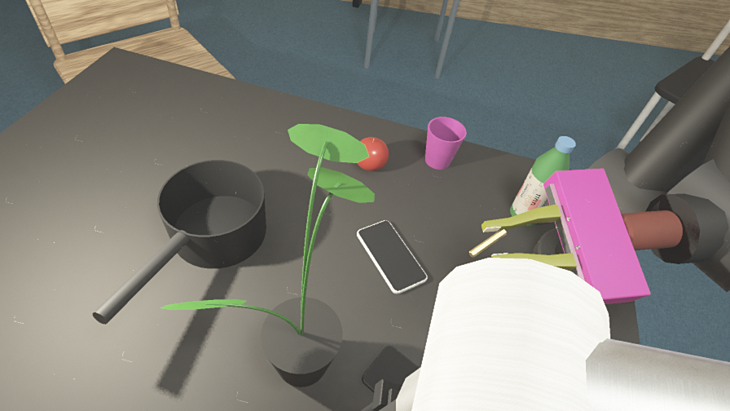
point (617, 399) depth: 19.9 cm.
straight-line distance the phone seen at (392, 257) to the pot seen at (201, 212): 36.2 cm.
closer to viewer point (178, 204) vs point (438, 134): Point (178, 204).
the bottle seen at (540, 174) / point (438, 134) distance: 25.2 cm.
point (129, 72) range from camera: 109.3 cm.
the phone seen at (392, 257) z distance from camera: 81.0 cm.
